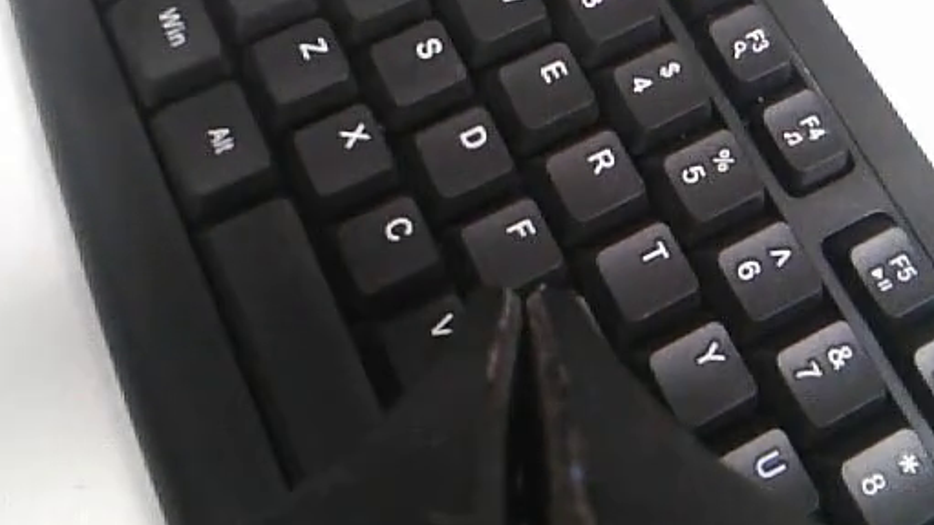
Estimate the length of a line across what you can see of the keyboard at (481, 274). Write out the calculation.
Physical span ≈ 14.6 cm
Edge pixels: (125, 390), (909, 136)
Apparent span = √((909 - 125)² + (390 - 136)²) = 824 px
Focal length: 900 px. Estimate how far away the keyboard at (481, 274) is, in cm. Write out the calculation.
Depth = focal length · physical span / apparent span = 900 · 14.6 / 824 = 15.9 cm
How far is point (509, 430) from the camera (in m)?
0.087
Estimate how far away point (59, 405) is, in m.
0.162
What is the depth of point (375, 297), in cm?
15.2
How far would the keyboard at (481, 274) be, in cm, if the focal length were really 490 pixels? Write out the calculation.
Depth = focal length · physical span / apparent span = 490 · 14.6 / 824 = 8.7 cm
